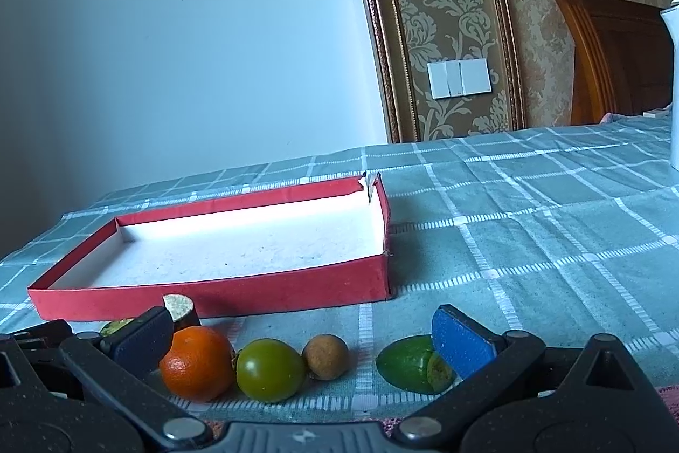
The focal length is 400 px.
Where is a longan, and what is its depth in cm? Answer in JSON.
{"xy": [324, 356], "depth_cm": 19.9}
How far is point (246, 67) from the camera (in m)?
0.925
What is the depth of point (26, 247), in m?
0.562
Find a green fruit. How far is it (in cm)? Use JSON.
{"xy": [404, 363], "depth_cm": 18.0}
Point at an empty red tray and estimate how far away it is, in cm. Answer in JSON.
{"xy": [209, 299], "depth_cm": 27.5}
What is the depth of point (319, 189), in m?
0.444
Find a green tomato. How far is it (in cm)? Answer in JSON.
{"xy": [269, 368], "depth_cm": 18.7}
